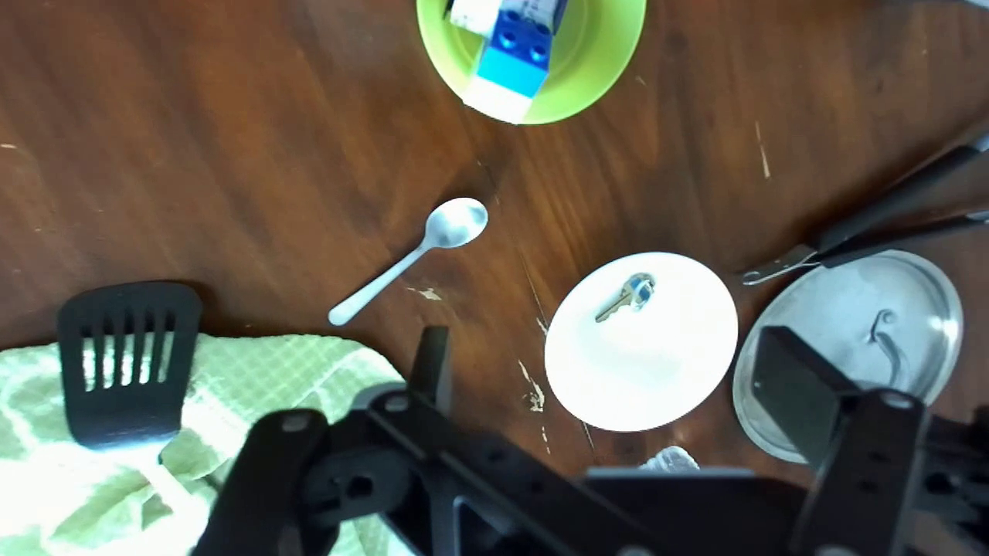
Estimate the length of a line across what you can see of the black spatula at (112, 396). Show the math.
Physical size: about 6.9 cm
Opposite edges: (65, 396), (183, 397)
Size in pixels = sqrt((183 - 65)^2 + (397 - 396)^2) = 118 px
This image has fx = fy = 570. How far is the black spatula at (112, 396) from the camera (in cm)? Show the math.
Depth = focal length * physical size / size in pixels = 570 * 6.9 / 118 = 33.3 cm
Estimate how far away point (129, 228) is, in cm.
35.1
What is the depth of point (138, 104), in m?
0.33
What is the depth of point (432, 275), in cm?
38.6
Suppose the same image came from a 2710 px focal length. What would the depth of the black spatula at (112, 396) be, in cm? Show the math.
Depth = focal length * physical size / size in pixels = 2710 * 6.9 / 118 = 158.5 cm
